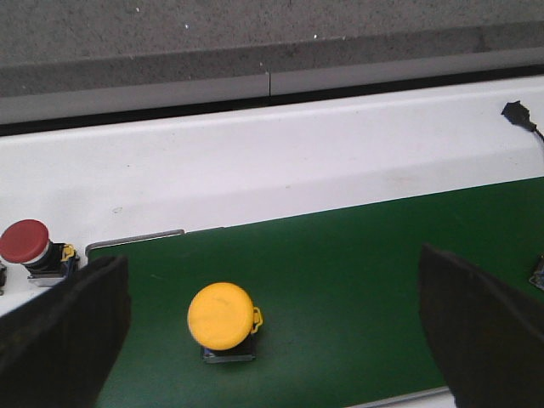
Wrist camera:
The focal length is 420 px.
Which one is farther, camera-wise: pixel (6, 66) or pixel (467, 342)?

pixel (6, 66)

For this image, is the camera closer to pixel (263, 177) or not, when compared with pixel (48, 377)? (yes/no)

no

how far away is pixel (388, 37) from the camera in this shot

approximately 441 millimetres

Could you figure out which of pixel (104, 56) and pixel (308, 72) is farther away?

pixel (308, 72)

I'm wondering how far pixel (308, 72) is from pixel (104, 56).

approximately 218 millimetres

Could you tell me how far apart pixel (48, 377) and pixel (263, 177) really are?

approximately 390 millimetres

